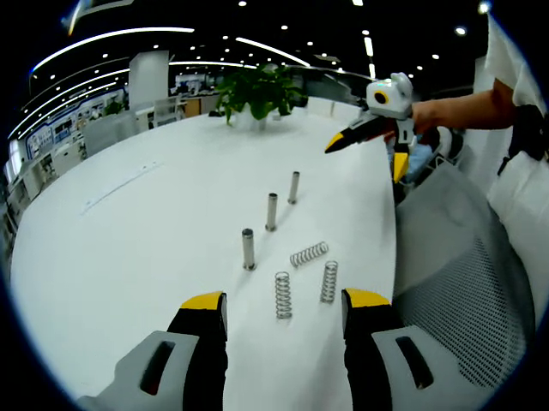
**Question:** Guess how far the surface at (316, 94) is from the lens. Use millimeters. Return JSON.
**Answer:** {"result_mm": 5011}

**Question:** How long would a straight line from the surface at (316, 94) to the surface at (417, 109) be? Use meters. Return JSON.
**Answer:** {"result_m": 6.005}

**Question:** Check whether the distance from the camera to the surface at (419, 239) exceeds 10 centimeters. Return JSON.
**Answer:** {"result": true}

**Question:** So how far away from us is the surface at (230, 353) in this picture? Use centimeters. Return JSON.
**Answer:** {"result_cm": 12.6}

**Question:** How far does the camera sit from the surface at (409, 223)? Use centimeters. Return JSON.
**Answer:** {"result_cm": 29.1}

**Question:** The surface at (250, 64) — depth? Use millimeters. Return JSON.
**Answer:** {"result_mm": 4798}

